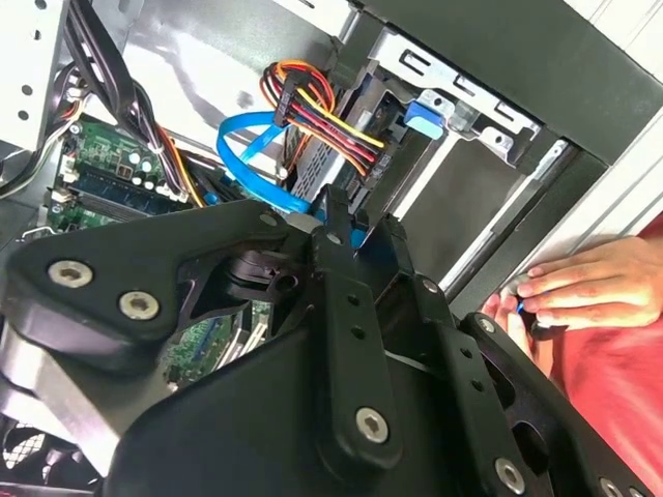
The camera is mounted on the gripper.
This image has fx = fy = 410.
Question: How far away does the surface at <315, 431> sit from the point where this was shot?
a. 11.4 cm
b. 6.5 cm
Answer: b

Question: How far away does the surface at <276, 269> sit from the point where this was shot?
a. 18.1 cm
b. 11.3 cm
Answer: b

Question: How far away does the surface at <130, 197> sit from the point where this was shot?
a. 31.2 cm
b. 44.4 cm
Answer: a

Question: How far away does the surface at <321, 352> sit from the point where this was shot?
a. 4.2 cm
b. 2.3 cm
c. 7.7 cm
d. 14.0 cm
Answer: c

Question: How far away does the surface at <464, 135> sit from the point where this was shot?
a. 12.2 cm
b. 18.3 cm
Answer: b

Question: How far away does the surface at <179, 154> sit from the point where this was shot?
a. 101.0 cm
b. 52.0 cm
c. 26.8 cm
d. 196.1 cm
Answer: c

